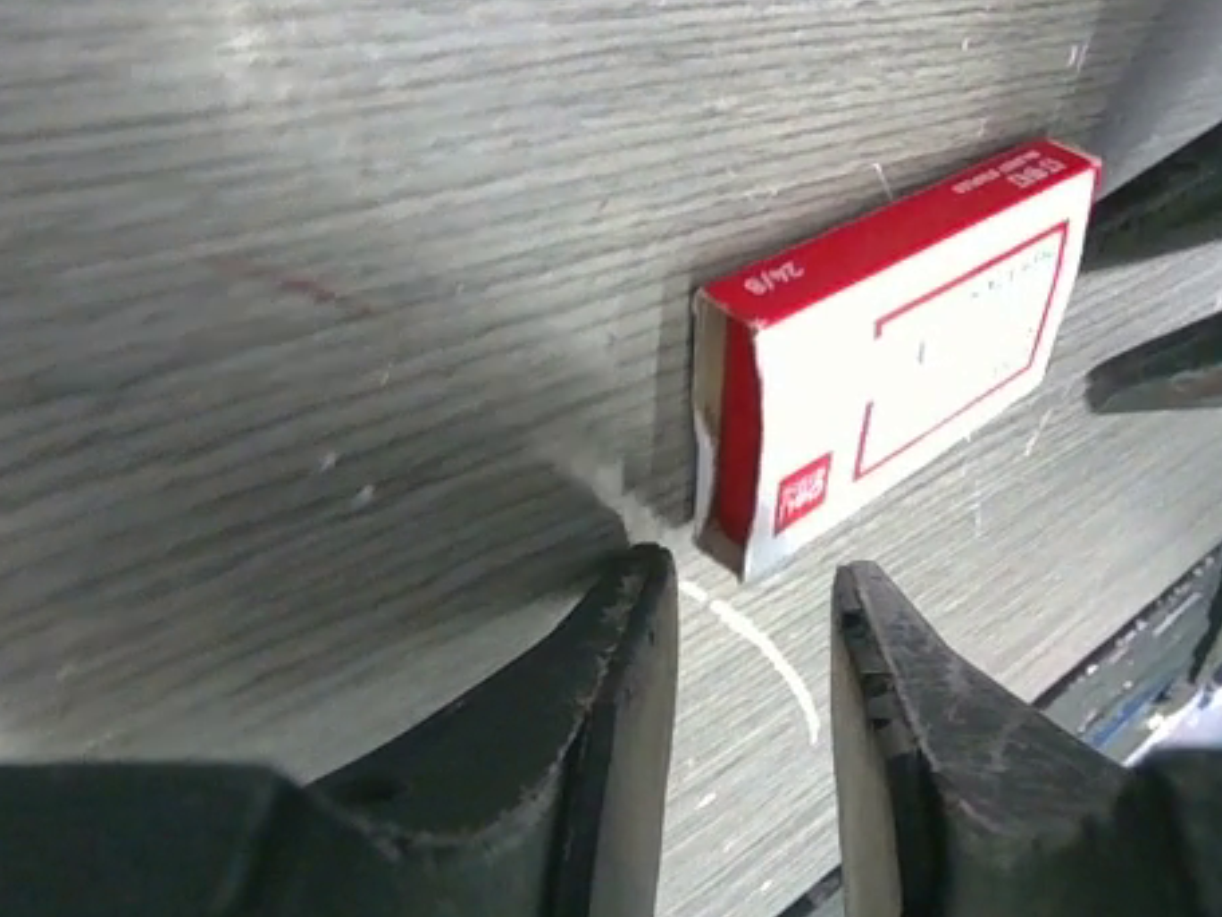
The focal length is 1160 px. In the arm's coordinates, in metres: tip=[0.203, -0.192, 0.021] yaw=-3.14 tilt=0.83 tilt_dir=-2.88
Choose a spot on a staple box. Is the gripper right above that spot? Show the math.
Staple box: at (869, 339)
Going straight down, the gripper lands at: (743, 577)
Offset right in the picture: about 0.020 m
Offset up in the picture: about 0.029 m
Picture right, in the arm's axes = (cos(yaw), sin(yaw)) = (cos(-3.14), sin(-3.14)) = (-1.000, -0.002)
Picture up, in the arm's axes = (-sin(yaw), cos(yaw)) = (0.002, -1.000)
Move = offset right * picture right + offset up * picture up = 0.020 * (-1.000, -0.002) + 0.029 * (0.002, -1.000) = (-0.020, -0.029) m
New position = tip + move = (0.203, -0.192) + (-0.020, -0.029) = (0.183, -0.221) m
Distance to move = sqrt((-0.020)^2 + (-0.029)^2) = 0.035 m
Lined up (within 0.02 m)? 0.035 >= 0.02, so no
